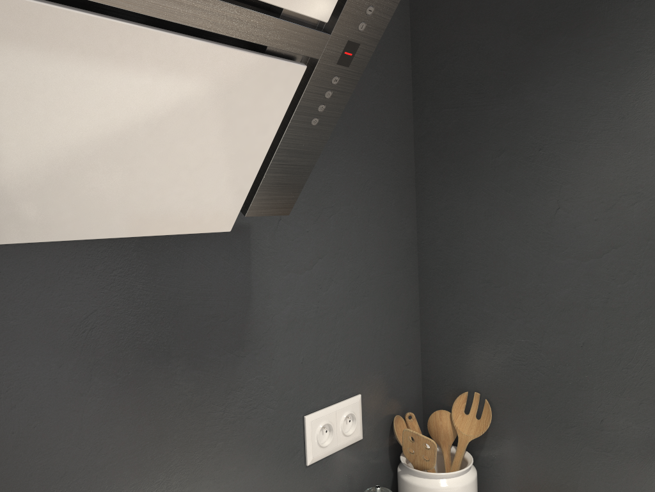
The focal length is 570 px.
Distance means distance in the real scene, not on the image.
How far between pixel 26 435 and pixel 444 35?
98cm

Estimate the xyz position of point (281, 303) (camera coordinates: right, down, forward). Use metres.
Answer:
(-0.07, 0.09, 0.91)

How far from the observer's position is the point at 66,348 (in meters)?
0.66

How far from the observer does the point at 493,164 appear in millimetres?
1068

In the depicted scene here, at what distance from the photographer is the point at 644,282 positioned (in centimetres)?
91

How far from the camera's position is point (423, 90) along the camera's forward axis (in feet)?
3.81

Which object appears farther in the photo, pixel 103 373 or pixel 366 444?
pixel 366 444

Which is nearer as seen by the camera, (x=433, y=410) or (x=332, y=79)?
(x=332, y=79)

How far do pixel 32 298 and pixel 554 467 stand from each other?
904 millimetres

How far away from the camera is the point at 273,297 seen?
90cm

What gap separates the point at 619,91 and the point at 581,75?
0.07 metres

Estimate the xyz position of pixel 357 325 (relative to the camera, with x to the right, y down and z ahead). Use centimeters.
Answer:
(6, 15, 105)

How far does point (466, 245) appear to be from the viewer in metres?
1.12

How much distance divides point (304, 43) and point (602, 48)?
0.58 metres

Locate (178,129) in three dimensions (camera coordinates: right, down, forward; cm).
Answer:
(-15, -12, 59)

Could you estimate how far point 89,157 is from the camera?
54 cm

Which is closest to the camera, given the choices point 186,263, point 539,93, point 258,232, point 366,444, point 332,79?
point 332,79

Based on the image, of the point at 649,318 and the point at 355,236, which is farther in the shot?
the point at 355,236

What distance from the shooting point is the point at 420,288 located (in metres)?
1.20

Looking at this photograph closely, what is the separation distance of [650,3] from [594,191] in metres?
0.30

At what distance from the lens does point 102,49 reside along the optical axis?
0.48 m

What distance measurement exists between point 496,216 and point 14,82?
84 centimetres

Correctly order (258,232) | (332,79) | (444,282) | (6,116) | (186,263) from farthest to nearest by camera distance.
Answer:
(444,282), (258,232), (186,263), (332,79), (6,116)
